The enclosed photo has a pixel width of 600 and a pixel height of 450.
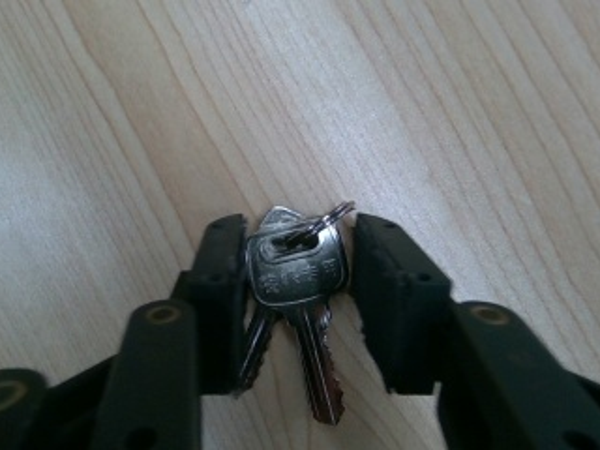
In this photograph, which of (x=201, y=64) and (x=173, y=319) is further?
(x=201, y=64)

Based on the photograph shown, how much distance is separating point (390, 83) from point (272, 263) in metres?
0.06

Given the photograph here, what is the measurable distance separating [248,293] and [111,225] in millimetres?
46

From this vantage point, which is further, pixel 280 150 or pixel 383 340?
pixel 280 150

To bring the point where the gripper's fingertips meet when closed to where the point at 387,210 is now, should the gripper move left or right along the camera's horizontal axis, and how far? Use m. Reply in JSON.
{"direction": "right", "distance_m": 0.024}

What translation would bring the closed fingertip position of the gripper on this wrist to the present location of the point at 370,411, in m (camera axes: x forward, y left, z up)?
(0.000, -0.020, -0.044)

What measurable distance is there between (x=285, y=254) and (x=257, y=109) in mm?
45

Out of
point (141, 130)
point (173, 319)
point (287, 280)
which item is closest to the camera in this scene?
point (173, 319)

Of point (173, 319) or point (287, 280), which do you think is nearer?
point (173, 319)

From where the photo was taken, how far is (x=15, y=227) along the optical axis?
106 millimetres

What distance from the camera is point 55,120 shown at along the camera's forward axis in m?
0.11

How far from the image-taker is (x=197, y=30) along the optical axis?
0.364ft

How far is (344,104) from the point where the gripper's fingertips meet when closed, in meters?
0.04

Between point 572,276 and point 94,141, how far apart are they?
136mm

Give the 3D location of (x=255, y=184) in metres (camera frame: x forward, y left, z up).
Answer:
(0.112, 0.012, 0.011)

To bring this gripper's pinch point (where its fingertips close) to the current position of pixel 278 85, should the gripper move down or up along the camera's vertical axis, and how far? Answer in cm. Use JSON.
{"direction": "up", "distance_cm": 4.5}

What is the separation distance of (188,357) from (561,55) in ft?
0.41

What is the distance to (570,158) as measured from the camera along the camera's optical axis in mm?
118

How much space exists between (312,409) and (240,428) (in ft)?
0.07

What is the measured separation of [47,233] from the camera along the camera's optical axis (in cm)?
10.7

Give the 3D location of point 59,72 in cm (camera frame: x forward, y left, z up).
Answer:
(10.8, 6.7, 4.3)

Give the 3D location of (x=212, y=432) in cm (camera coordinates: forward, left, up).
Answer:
(11.0, 2.4, -5.7)

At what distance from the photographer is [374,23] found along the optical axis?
0.12m

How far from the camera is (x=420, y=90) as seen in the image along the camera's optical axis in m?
0.12

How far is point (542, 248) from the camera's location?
0.12 meters

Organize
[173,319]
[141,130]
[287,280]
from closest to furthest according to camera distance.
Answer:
[173,319] < [287,280] < [141,130]

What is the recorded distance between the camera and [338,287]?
92 millimetres
